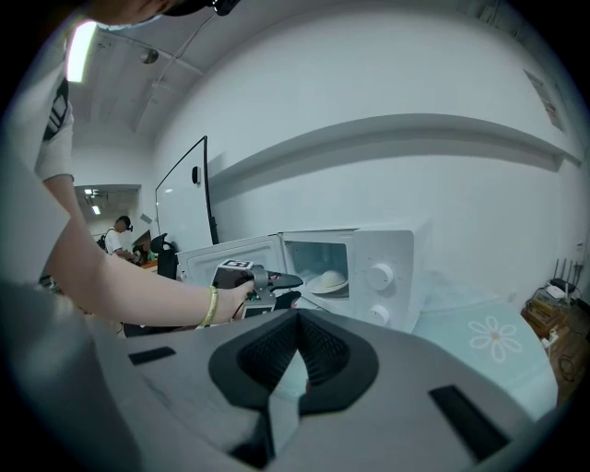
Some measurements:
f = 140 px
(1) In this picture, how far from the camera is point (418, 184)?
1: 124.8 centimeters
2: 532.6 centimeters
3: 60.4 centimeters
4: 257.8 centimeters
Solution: 3
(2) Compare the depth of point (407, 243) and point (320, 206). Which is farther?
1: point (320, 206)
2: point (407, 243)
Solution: 1
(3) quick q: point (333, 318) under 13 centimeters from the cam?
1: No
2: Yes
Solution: 2
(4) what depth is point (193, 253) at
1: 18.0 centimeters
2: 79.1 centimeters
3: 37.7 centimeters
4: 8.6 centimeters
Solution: 3
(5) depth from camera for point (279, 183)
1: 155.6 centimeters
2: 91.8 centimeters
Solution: 2
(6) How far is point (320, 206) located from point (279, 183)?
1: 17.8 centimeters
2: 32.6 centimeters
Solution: 2
